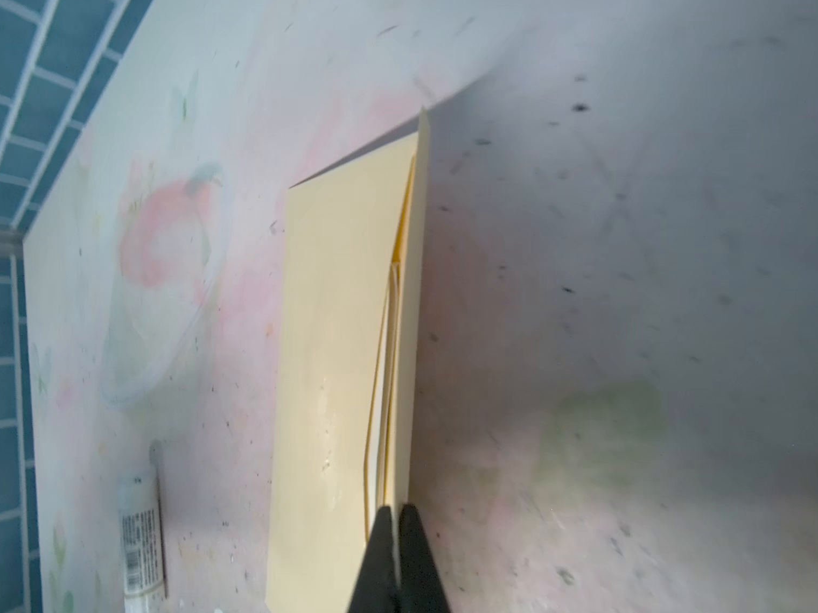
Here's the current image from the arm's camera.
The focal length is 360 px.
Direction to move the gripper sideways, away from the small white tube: right.
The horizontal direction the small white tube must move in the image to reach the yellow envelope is right.
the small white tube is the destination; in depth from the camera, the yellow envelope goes farther
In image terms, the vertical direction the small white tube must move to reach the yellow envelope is up.
